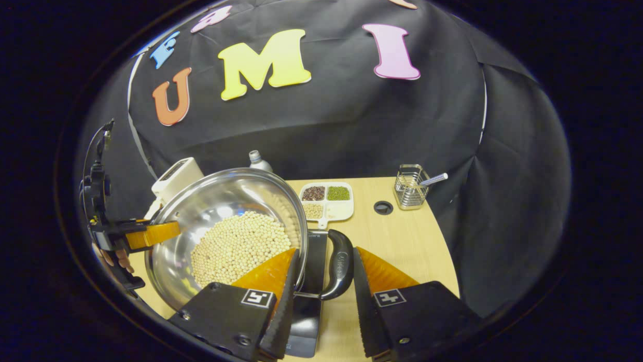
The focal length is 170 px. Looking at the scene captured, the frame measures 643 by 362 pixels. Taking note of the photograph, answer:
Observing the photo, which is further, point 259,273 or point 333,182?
point 333,182

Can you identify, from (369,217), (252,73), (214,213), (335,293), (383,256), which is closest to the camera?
(335,293)

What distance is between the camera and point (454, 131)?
491mm

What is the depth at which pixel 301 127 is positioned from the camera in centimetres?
59.1

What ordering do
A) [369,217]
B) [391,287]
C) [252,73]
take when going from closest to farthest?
[391,287], [369,217], [252,73]

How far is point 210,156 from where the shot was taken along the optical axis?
0.662 m

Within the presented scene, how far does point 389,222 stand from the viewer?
386mm

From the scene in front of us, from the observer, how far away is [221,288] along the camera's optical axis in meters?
0.060

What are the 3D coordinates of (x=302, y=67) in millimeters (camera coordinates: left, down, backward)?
(68, -446, -449)

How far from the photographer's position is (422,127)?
0.523m

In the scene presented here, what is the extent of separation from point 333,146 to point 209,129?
552 millimetres

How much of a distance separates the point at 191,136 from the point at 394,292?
2.884 feet

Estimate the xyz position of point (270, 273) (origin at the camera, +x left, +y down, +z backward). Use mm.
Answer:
(35, 71, -93)

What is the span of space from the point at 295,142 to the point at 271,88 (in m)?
0.263

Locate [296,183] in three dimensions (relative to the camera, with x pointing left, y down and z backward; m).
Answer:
(0.085, 0.011, -0.574)

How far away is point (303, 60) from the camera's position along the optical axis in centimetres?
42.9

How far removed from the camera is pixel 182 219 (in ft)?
0.681

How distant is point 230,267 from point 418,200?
1.437 ft

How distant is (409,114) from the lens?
50.7 centimetres

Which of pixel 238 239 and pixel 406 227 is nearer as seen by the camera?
pixel 238 239

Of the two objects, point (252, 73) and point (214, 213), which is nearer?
point (214, 213)

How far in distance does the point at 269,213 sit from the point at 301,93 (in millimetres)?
493

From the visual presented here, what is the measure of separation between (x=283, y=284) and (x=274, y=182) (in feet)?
0.494
